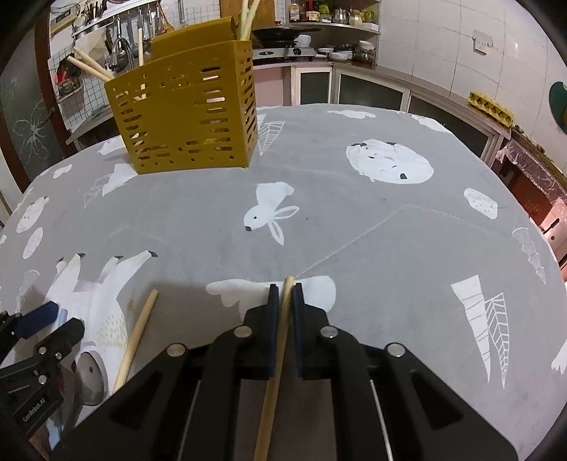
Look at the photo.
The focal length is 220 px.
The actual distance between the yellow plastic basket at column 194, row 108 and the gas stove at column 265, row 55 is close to 110 cm.
